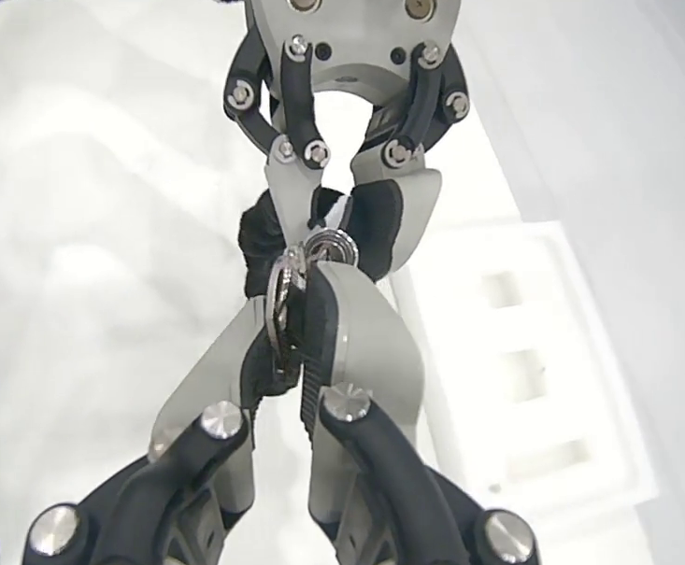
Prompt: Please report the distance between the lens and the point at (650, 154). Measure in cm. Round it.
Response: That's 156 centimetres.

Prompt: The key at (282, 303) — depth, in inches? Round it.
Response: The key at (282, 303) sits about 5 inches away.

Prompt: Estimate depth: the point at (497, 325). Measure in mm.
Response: Approximately 476 millimetres.

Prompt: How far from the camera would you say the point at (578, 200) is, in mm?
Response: Looks like 1423 millimetres.

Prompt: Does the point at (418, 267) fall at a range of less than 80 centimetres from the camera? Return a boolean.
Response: True

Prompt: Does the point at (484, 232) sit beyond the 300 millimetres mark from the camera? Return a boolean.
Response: True

